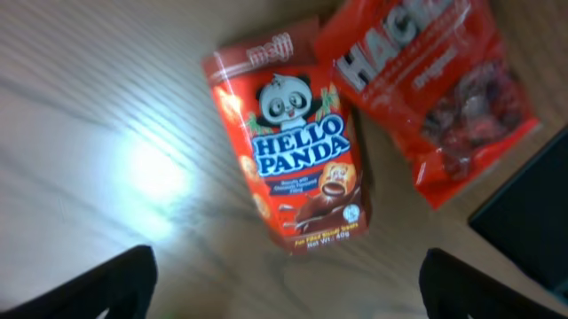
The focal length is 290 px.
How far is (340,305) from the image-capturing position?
279mm

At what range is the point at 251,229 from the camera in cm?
23.8

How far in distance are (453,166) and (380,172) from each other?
0.05 m

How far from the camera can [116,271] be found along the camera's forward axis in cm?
7.5

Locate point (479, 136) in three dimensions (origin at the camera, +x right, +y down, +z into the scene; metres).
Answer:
(0.128, -0.016, 0.189)

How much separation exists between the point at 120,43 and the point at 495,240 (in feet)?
1.01

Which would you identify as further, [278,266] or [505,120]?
[278,266]

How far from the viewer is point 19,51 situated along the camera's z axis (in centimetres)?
17.6

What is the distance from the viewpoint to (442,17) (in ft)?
0.53

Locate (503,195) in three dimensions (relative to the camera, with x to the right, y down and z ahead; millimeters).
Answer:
(184, 30, 242)

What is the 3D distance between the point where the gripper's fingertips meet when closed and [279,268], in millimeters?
172

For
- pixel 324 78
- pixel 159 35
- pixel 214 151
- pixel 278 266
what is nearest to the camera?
pixel 324 78

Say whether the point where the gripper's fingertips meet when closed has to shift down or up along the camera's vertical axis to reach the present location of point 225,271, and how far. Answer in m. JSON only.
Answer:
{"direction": "down", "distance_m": 0.064}

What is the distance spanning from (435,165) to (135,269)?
187 millimetres

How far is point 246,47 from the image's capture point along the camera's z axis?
0.15 meters

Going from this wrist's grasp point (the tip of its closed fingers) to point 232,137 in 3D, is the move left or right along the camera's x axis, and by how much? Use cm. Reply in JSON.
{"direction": "left", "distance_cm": 3.2}

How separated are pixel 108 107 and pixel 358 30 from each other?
6.55 inches

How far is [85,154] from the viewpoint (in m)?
0.20

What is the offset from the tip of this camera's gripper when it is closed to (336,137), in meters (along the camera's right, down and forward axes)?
(0.031, -0.047, 0.077)

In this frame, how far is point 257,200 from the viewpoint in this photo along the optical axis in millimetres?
193

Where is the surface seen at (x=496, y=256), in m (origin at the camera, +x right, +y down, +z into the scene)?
(0.204, 0.094, 0.277)

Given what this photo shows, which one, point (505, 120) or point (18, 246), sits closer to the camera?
point (505, 120)

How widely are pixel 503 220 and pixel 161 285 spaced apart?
0.958ft

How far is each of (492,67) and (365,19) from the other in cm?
8.7

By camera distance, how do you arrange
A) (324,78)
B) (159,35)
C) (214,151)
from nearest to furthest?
(324,78)
(159,35)
(214,151)

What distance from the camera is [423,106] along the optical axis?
17.1 cm

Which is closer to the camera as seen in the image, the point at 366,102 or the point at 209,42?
the point at 366,102
